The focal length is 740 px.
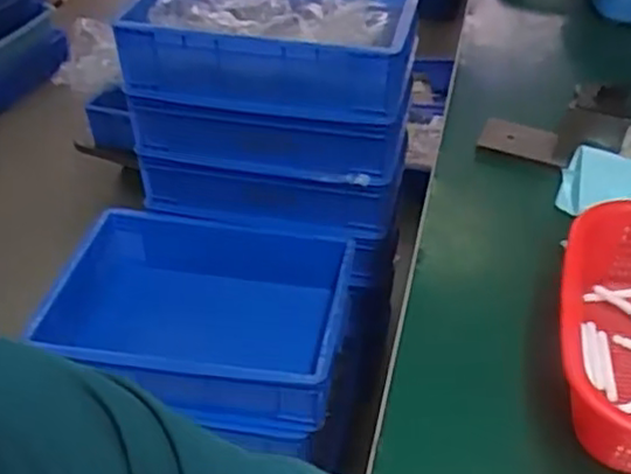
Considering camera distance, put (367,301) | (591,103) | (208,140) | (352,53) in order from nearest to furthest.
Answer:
(591,103) < (352,53) < (208,140) < (367,301)

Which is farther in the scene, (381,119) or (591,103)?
(381,119)

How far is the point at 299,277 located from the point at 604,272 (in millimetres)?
685

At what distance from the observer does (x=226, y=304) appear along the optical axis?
1.222 m

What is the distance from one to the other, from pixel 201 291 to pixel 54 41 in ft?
4.795

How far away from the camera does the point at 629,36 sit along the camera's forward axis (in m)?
1.001

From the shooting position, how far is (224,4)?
114.4 cm

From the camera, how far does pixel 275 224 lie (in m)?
1.166

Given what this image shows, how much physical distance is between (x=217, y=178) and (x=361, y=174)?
22.6 centimetres

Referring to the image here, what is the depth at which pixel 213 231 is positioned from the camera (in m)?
1.187

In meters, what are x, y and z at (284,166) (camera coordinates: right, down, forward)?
(-0.046, -0.105, 1.106)

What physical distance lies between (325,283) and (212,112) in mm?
323

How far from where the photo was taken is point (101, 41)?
180.9 centimetres

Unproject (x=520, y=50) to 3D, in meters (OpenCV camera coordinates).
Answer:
(0.265, -0.240, 0.955)

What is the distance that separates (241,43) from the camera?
1008 mm

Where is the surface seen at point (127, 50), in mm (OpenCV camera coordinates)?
(-264, -262, 1058)

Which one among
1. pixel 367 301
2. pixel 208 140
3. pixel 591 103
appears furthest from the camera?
pixel 367 301

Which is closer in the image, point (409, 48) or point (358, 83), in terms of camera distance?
point (358, 83)

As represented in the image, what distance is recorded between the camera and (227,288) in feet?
3.992

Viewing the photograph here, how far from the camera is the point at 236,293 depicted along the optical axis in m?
1.217

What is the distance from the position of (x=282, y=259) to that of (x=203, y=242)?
0.130m

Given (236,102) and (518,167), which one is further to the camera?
(236,102)

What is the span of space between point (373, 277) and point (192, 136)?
1.201 feet
